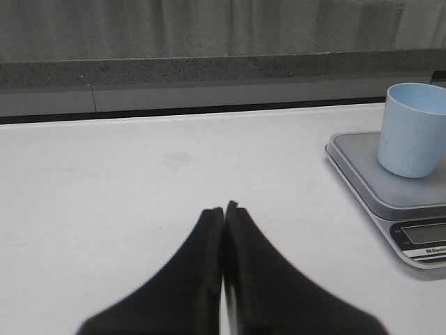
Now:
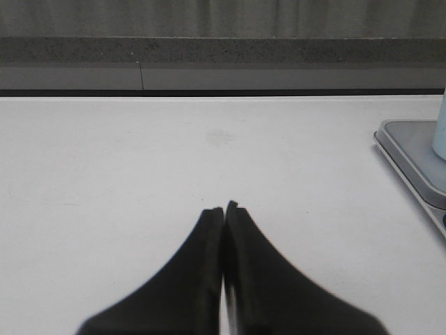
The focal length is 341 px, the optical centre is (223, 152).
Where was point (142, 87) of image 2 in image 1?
[95, 109]
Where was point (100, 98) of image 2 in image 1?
[51, 123]
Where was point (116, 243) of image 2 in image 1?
[69, 283]
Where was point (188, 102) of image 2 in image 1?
[144, 122]
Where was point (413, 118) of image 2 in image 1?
[361, 127]
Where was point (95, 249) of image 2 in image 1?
[47, 292]
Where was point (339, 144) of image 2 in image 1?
[294, 158]
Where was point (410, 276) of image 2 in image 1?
[362, 289]
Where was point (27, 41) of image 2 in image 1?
out of view
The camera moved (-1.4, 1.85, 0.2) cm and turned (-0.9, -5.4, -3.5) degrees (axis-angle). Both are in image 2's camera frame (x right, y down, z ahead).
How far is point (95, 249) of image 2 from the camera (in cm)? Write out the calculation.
Match in image 1: (47, 292)
Lens distortion: small
With the camera's turn undone = (47, 292) rotated by (0.9, 5.4, 3.5) degrees = (79, 270)
Disparity in y = 270 - 249 = 21 px
Pixels from centre = 270 - 152 = 118 px
Depth = (focal length * move down - pixels from centre * move ahead) / disparity = (341 * 1.85 - 118 * 0.2) / 21 = (630.85 - 23.6) / 21 = 607.25 / 21 = 28.9 cm
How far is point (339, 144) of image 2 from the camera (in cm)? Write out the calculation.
Match in image 1: (294, 158)
Lens distortion: small
With the camera's turn undone = (294, 158) rotated by (0.9, 5.4, 3.5) degrees = (328, 158)
Disparity in y = 158 - 144 = 14 px
Pixels from centre = 158 - 152 = 6 px
Depth = (focal length * move down - pixels from centre * move ahead) / disparity = (341 * 1.85 - 6 * 0.2) / 14 = (630.85 - 1.2) / 14 = 629.65 / 14 = 45.0 cm
